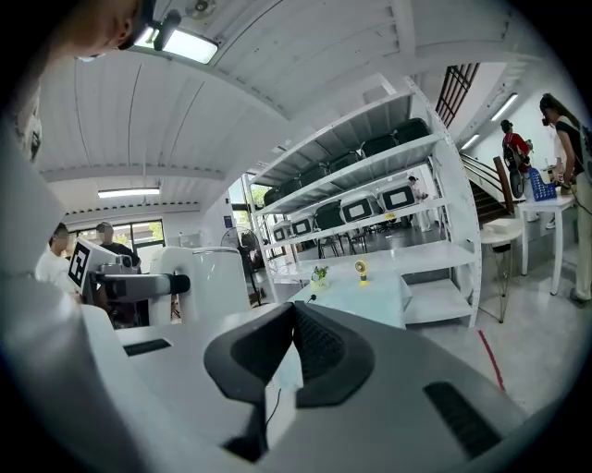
Operator: What depth would a depth sensor at the camera report for the surface at column 244, row 110?
1) 2.67 metres
2) 1.52 metres
Robot: 2)
Operator: Estimate depth: the surface at column 325, row 173.
1) 2.58 metres
2) 1.21 metres
3) 11.69 metres
4) 5.49 metres
Robot: 2)
Operator: From this vantage point, how far off is the surface at column 406, row 168?
1) 4.02 metres
2) 1.15 metres
3) 2.15 metres
Robot: 2)
Operator: Distance of the surface at column 265, row 181 from the lens?
1) 0.85 metres
2) 1.81 metres
Robot: 2)
Operator: Along the viewing direction, how far away is the surface at column 216, row 185?
1) 3.18 metres
2) 2.01 metres
3) 5.02 metres
4) 1.28 metres
Robot: 1)
